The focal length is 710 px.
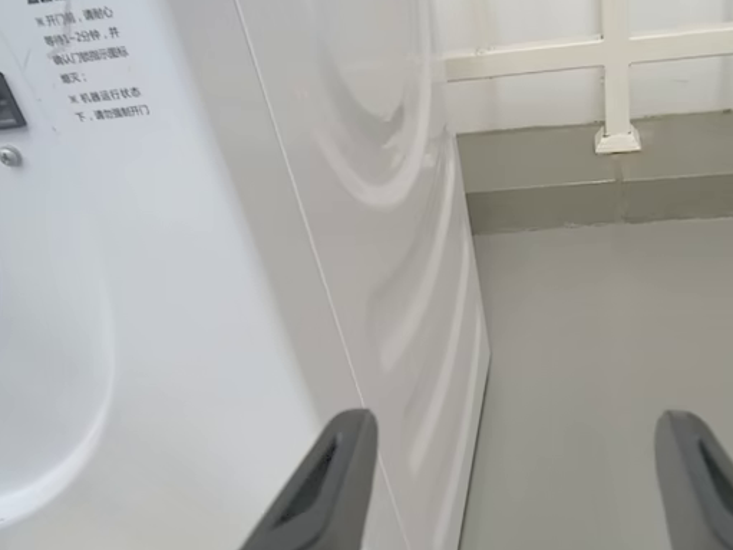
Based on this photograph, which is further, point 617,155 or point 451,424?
point 617,155

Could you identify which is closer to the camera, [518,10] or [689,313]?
[689,313]

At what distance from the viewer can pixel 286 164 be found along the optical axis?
33.6 centimetres

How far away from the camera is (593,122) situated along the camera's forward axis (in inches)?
45.35

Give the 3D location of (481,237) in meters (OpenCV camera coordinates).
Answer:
(0.182, -0.058, 1.096)

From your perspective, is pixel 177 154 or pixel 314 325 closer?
pixel 177 154

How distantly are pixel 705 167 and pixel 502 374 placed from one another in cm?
47.5

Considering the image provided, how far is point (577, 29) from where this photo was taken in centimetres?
106.6

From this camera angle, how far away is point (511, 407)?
0.760 m

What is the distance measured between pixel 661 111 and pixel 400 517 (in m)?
0.967

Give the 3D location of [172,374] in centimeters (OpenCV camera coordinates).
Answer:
(-9.0, 4.8, 35.4)

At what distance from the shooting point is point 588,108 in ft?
3.733

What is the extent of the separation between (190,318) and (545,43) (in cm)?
89.4

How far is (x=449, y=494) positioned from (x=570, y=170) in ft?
2.055

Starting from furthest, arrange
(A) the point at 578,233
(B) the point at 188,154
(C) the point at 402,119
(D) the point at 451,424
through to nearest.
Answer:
(A) the point at 578,233
(D) the point at 451,424
(C) the point at 402,119
(B) the point at 188,154

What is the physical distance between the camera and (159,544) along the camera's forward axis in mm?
440

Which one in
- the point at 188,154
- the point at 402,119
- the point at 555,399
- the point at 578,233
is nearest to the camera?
the point at 188,154

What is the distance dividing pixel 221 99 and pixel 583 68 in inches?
37.50

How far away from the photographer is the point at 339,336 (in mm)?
385

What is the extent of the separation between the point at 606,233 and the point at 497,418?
409mm

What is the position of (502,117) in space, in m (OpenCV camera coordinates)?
(0.233, -0.268, 1.189)

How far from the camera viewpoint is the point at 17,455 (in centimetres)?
44.7

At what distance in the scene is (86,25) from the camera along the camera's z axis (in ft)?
0.883
